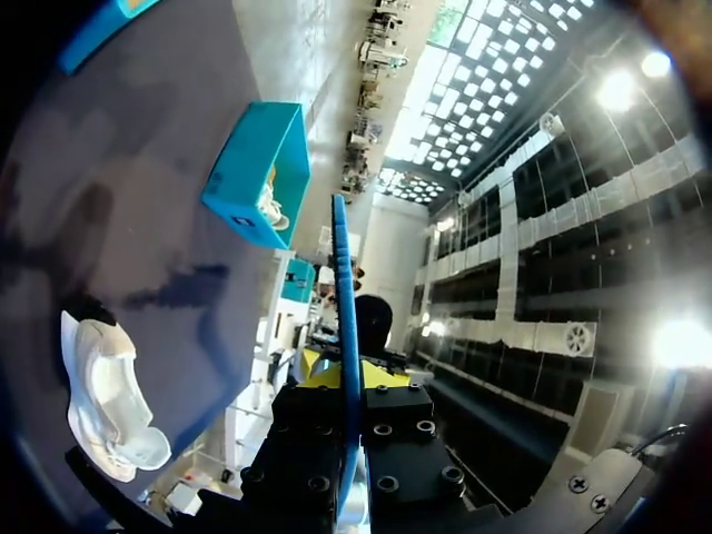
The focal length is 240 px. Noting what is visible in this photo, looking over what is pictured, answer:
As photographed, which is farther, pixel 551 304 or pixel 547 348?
pixel 551 304

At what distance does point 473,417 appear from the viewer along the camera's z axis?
4107 millimetres

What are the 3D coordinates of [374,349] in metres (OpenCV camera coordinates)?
(0.029, 0.109, 0.318)

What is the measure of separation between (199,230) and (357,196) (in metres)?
8.028

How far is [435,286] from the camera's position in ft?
25.659

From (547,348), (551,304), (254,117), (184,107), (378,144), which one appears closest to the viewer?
(184,107)

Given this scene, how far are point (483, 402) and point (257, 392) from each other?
4937 mm

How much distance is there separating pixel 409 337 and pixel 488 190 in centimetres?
565.5

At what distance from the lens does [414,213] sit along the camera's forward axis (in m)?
8.382

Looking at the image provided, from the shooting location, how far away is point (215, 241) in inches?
19.95

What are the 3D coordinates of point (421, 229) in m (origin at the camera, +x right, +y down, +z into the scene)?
(2.474, -1.572, 8.360)

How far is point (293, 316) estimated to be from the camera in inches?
174.96

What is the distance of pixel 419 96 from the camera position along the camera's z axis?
523.9 centimetres

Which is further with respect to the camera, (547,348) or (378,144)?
(378,144)

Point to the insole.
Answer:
(346, 335)

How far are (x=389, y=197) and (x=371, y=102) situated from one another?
354.1 centimetres

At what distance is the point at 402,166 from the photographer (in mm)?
7487

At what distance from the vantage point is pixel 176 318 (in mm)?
386
